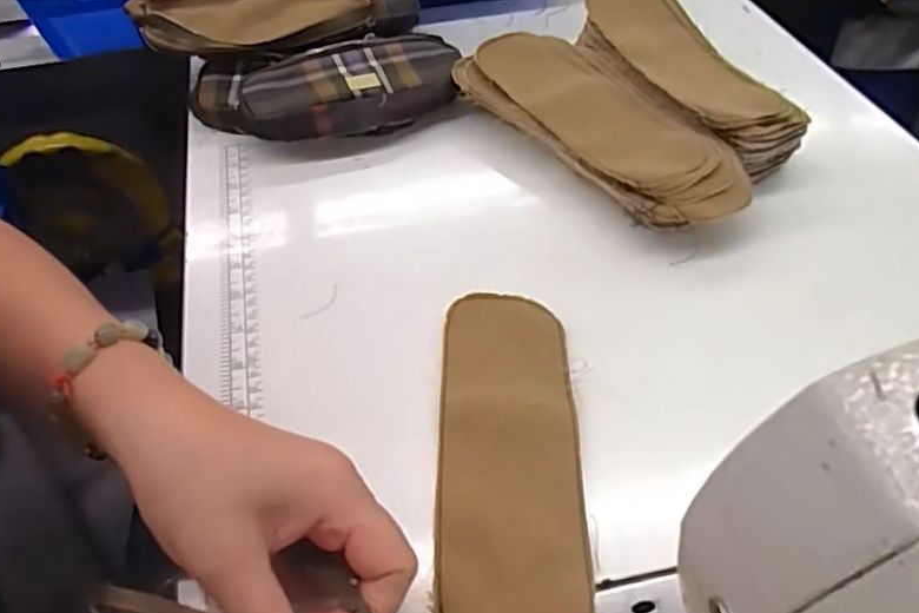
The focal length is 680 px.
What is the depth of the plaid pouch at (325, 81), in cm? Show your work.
Opposite edges: (189, 101), (461, 57)
Actual size ≈ 21.4 cm
Size in pixels = √((461 − 189)² + (101 − 57)²) = 276 px
Depth = focal length × actual size / size in pixels = 680 × 21.4 / 276 = 52.7 cm
